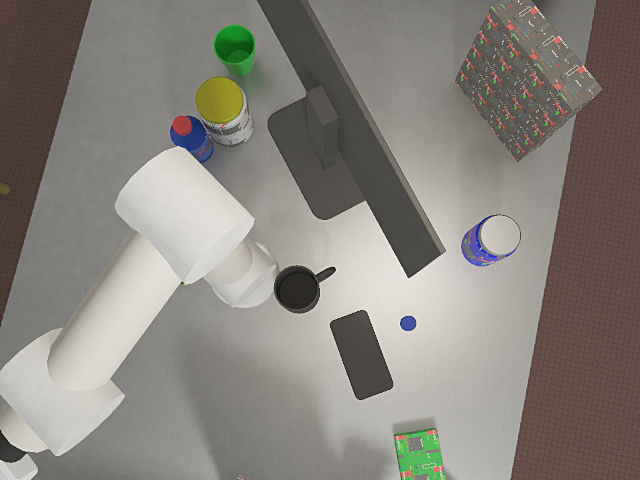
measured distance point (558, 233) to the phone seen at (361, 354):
1.1m
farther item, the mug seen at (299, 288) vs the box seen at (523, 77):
the mug
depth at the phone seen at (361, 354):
1.3m
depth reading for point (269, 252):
1.2m
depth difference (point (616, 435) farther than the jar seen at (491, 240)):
0.9m
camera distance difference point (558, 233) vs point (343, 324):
0.8m
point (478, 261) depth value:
1.2m
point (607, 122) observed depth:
2.1m
